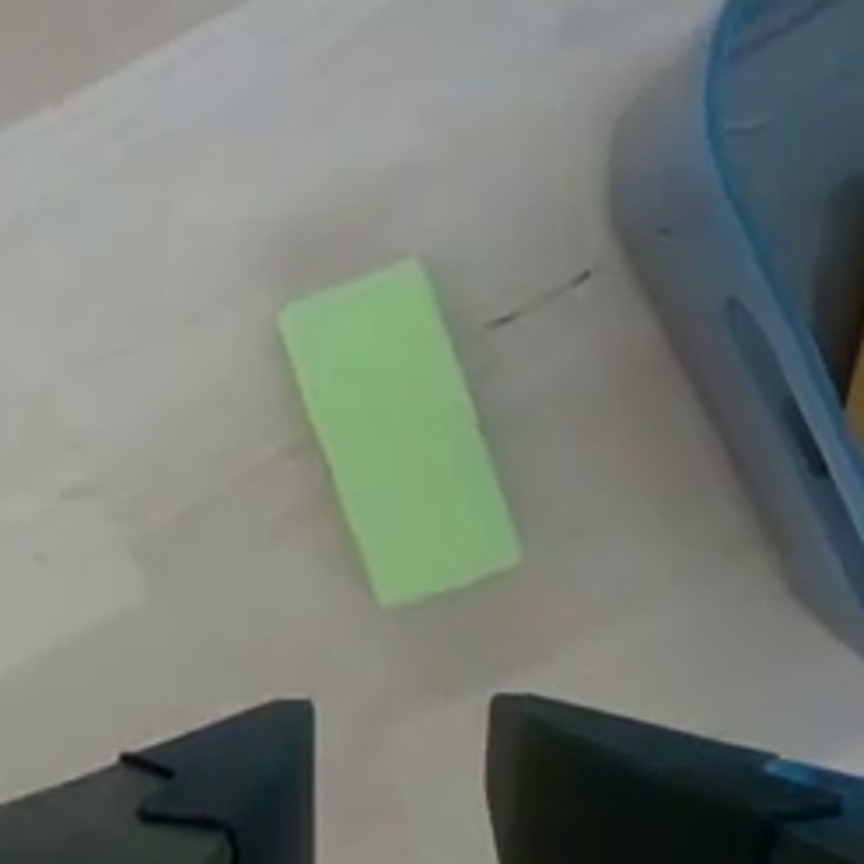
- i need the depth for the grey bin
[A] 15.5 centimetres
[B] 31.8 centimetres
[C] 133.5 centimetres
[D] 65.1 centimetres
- [A]
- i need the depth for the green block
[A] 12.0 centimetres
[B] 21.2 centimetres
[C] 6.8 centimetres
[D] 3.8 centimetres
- [B]
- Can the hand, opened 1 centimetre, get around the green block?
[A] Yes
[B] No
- [B]
